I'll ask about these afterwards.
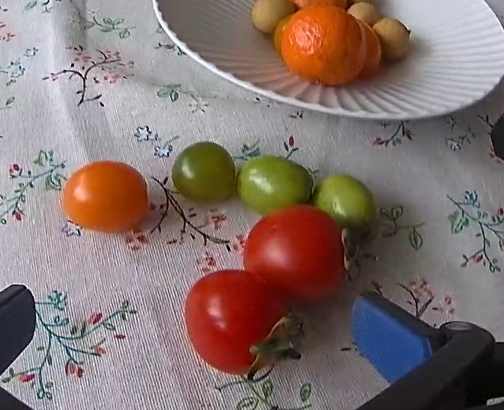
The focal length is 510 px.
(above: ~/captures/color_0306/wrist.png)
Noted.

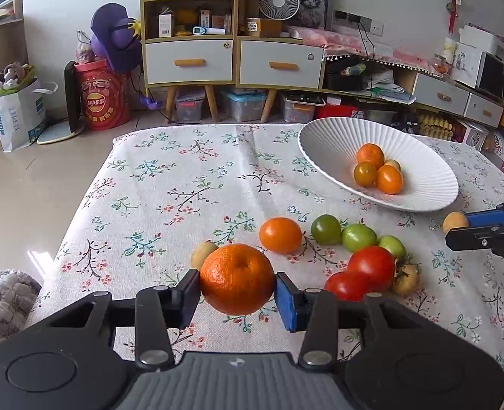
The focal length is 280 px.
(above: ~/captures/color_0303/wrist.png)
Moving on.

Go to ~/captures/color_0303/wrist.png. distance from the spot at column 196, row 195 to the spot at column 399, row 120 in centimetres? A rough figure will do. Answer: Around 142 cm.
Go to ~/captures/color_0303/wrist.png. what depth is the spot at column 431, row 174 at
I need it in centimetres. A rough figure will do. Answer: Around 30 cm.
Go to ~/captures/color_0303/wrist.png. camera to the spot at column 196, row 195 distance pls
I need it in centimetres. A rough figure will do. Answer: Around 29 cm.
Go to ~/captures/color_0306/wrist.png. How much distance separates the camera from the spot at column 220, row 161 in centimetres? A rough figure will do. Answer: Around 22 cm.
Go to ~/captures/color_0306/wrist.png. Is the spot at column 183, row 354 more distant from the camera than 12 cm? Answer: Yes.
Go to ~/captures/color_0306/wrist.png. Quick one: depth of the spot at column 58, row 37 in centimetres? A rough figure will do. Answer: Around 29 cm.
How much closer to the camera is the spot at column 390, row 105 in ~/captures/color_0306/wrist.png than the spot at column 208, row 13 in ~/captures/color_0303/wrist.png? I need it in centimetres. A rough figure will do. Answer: 78 cm.
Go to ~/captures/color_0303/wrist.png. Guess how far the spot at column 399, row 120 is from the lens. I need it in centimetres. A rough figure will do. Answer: Around 132 cm.
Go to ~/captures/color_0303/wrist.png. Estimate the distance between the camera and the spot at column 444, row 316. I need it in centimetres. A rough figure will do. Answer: Around 18 cm.
